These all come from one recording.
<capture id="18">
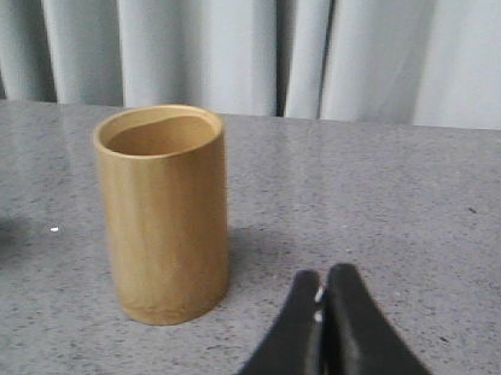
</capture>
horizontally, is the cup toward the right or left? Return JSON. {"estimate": "left"}
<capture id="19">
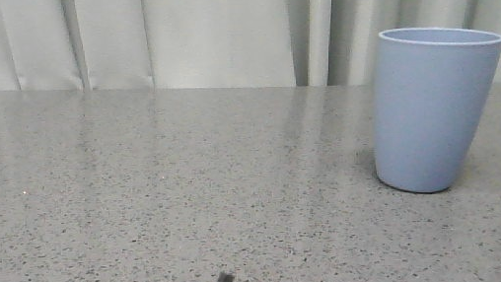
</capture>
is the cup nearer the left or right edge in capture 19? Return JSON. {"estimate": "right"}
